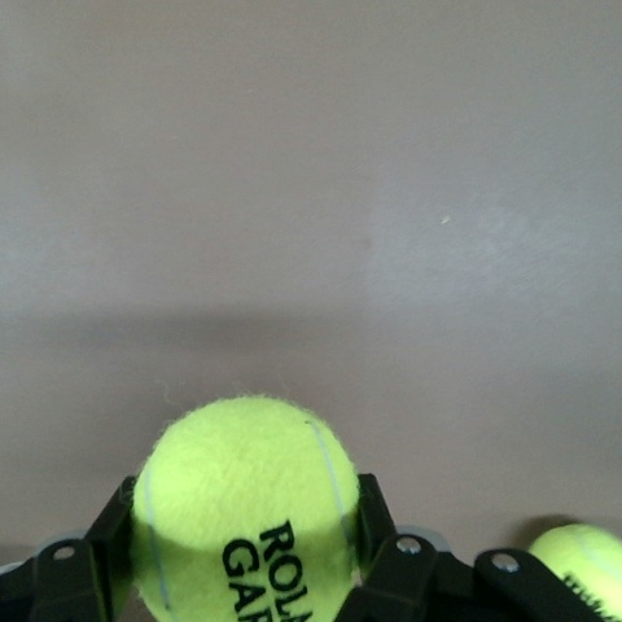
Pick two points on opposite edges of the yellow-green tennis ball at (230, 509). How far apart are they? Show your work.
True size ≈ 5.7 cm
Endpoints: (132, 509), (355, 509)
Apparent size = 355 - 132 = 223 px
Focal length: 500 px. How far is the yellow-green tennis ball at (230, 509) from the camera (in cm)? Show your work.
Depth = focal length * true size / apparent size = 500 * 5.7 / 223 = 12.8 cm
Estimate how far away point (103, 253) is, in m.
0.381
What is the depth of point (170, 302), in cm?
37.6
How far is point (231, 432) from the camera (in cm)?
12.8
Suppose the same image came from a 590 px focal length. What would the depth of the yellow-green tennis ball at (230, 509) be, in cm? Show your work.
Depth = focal length * true size / apparent size = 590 * 5.7 / 223 = 15.1 cm
